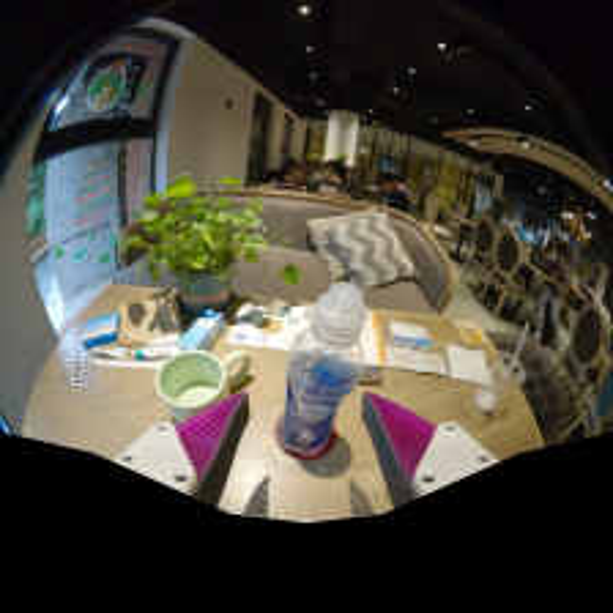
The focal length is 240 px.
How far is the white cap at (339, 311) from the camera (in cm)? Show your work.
Actual span ≈ 3.6 cm
Endpoints: (316, 311), (365, 311)
Span in pixels = 365 - 316 = 49 px
Depth = focal length × actual span / span in pixels = 240 × 3.6 / 49 = 17.6 cm
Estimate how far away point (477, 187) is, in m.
4.788
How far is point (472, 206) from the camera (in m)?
5.138
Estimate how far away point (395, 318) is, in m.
0.583
